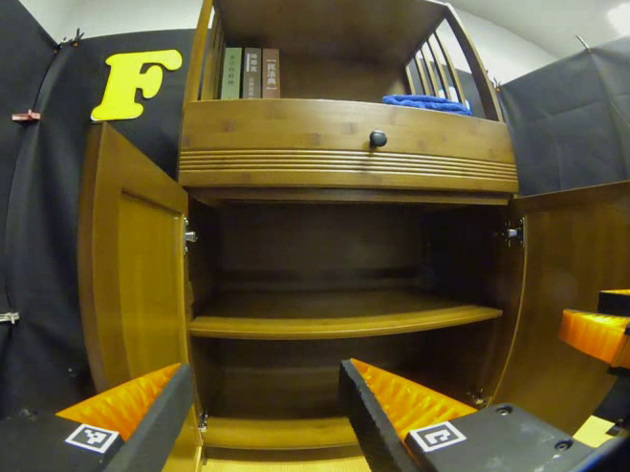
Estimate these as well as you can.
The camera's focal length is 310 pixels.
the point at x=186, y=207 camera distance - 39.9 centimetres
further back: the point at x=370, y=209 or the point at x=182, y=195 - The point at x=370, y=209
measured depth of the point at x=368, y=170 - 43.6 centimetres
